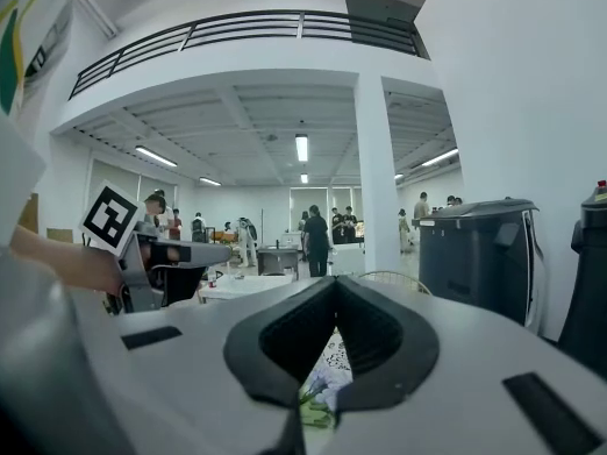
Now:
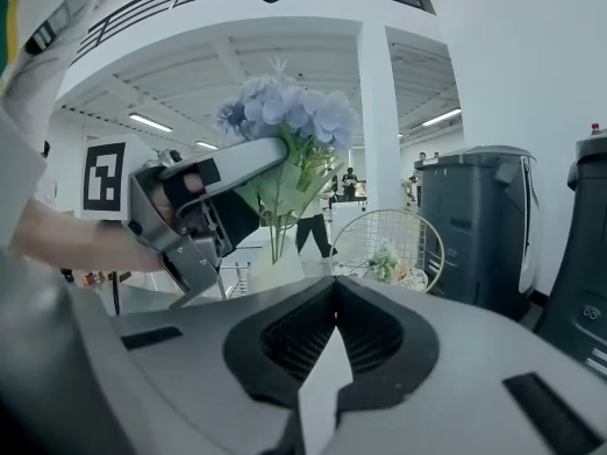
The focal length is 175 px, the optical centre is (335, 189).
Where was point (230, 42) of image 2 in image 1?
[235, 90]
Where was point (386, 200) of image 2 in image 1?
[384, 256]
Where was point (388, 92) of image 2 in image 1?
[385, 144]
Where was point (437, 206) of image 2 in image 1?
[435, 267]
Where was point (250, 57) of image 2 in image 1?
[253, 104]
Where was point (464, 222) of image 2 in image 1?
[463, 287]
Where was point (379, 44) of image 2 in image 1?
[375, 96]
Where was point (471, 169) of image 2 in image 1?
[469, 232]
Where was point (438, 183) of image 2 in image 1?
[436, 243]
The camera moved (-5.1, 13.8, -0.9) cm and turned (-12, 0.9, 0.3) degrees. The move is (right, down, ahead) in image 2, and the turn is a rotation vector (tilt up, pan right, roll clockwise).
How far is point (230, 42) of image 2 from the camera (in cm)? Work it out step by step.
In image 1: (235, 90)
Lens distortion: too large to triangulate
Depth: about 149.5 cm
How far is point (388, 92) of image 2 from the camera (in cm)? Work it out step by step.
In image 1: (385, 144)
Lens distortion: too large to triangulate
Depth: about 128.4 cm
